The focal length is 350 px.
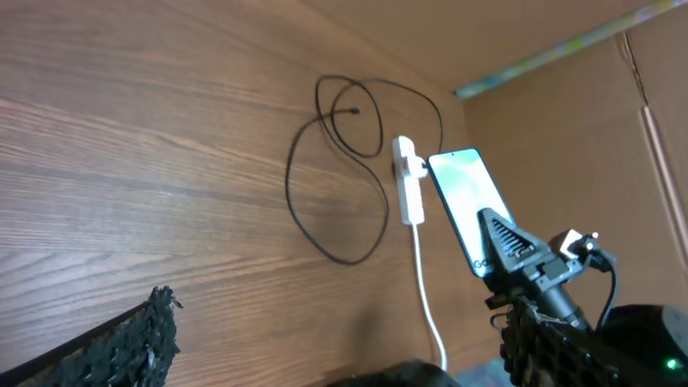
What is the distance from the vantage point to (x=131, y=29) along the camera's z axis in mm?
472

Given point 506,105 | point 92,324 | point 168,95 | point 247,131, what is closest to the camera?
point 92,324

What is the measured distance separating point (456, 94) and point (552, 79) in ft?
0.909

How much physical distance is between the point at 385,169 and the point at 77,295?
1.940ft

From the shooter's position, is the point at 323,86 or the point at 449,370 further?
the point at 449,370

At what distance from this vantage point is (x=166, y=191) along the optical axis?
45.6 cm

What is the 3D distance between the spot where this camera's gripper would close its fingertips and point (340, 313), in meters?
0.547

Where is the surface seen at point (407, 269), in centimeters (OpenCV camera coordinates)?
(13.9, 16.6, 77.1)

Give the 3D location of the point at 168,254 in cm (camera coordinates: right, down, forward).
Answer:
(-22.4, 7.6, 44.1)

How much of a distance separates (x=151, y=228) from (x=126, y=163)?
0.281 ft

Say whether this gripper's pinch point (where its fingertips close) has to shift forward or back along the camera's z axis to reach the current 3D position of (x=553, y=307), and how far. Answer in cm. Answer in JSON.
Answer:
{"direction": "forward", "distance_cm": 25.3}

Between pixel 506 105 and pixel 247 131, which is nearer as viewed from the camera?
pixel 247 131

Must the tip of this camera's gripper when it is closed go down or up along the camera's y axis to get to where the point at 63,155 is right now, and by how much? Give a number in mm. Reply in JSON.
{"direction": "up", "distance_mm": 77}

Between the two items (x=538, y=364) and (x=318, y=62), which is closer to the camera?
(x=538, y=364)

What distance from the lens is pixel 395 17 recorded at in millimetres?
803

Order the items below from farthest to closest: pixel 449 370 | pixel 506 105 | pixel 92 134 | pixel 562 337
pixel 506 105 > pixel 449 370 > pixel 92 134 > pixel 562 337

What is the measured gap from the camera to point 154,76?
18.83 inches

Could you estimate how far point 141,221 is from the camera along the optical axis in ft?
1.404

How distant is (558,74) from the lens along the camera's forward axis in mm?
971

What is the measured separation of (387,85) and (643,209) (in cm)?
66.6

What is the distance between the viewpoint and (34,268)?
0.352 metres

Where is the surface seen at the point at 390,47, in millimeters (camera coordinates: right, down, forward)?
(119, -379, 903)

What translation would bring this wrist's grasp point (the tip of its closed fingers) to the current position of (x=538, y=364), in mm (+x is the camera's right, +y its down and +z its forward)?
(47, 7, -13)

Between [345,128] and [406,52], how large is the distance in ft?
1.139

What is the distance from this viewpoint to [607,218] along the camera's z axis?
847 mm

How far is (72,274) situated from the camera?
371 mm

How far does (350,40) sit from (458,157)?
0.501m
